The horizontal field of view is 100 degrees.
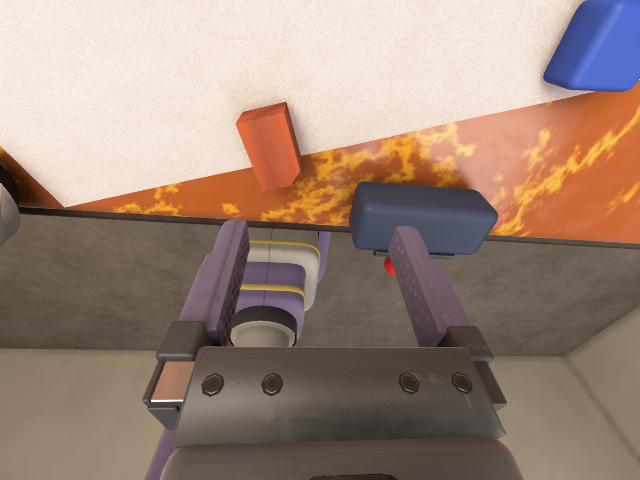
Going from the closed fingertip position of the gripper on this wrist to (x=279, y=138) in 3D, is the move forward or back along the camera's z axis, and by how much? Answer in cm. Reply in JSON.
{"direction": "forward", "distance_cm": 8.1}

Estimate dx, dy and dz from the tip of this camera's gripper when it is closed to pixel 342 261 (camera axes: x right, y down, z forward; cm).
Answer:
(11.7, 11.4, 128.6)

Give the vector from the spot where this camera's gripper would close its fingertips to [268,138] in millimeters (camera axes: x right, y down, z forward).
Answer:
(-41, -78, 81)

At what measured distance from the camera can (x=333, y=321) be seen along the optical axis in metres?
1.792

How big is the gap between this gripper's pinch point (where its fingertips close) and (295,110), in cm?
14.6

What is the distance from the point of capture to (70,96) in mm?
213

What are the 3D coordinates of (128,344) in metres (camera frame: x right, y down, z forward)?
(-1.343, 0.733, 1.895)

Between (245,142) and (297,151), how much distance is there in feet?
0.147

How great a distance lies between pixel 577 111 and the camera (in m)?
0.236

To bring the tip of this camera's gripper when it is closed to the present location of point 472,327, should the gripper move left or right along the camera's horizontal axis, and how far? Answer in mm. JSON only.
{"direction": "right", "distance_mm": 48}

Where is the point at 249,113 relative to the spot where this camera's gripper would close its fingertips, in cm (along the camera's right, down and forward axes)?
(-5.8, -10.0, 8.7)

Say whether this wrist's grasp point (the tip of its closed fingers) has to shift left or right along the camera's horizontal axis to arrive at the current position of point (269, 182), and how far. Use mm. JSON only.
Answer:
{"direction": "left", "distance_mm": 45}

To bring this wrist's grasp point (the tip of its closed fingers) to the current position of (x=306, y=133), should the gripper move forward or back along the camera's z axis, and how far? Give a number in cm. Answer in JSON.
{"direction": "forward", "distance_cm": 10.9}

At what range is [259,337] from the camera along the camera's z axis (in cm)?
43.5

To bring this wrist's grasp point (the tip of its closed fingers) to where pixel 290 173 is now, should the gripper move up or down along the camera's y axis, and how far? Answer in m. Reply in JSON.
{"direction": "up", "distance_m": 0.055}

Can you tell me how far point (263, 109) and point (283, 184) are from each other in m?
0.061

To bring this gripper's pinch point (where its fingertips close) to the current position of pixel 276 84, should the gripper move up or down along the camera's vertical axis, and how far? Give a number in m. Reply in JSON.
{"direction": "up", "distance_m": 0.121}

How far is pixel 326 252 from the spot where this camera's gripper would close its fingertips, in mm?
528

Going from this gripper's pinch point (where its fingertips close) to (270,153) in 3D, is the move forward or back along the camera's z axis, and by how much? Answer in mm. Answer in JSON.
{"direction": "forward", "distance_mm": 89}

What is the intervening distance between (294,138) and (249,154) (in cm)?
4.1
